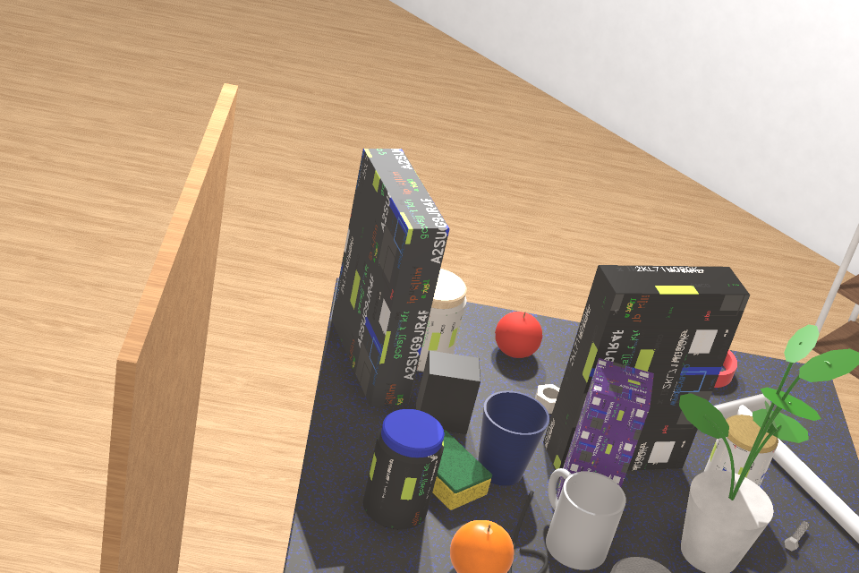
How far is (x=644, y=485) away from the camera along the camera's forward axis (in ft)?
6.014

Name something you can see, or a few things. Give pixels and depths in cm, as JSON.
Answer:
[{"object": "bolt", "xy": [795, 537], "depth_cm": 178.7}, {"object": "hammer", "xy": [798, 468], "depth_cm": 188.9}]

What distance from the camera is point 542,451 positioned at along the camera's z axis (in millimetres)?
1851

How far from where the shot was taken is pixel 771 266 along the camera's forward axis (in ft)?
14.007

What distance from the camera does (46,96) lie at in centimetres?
428.1

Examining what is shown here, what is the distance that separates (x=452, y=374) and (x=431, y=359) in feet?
0.124

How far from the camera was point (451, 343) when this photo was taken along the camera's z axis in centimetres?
192.9

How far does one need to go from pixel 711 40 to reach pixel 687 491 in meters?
2.866

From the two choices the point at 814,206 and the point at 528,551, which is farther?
the point at 814,206

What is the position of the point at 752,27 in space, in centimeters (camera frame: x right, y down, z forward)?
(101.3, -81.3, 432.4)

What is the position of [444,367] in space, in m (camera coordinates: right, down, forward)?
(0.019, 0.106, 1.809)

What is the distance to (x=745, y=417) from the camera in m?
1.814

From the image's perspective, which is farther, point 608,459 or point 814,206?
point 814,206

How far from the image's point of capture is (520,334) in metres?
1.974

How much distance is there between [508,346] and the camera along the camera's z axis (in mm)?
1983

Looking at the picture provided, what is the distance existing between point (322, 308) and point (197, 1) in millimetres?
1902

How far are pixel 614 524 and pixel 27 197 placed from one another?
2.583 metres

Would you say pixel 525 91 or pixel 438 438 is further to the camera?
pixel 525 91
